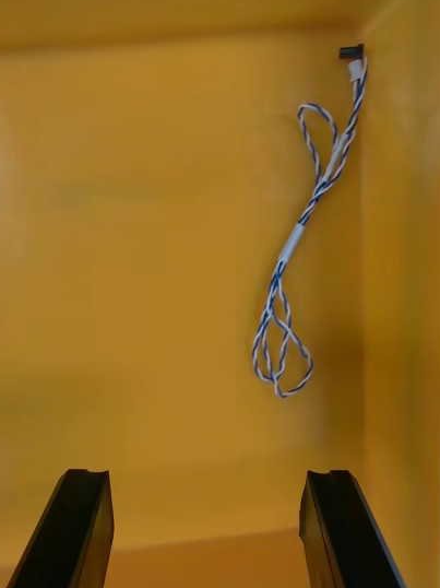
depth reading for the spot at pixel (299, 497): 25.2cm
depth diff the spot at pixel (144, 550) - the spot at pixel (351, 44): 5.5cm
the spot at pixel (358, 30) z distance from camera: 19.1cm
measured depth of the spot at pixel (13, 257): 20.6cm
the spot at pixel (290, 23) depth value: 18.8cm
